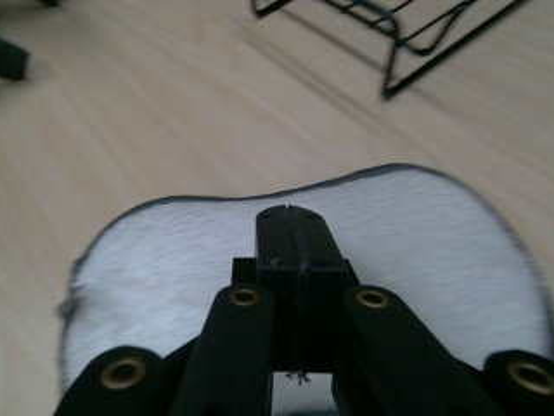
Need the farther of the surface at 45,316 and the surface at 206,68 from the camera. The surface at 206,68
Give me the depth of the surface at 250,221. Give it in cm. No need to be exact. 16 cm
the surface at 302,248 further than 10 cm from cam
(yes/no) No
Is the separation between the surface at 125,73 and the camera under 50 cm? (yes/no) Yes
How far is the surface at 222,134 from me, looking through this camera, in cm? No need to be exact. 19 cm
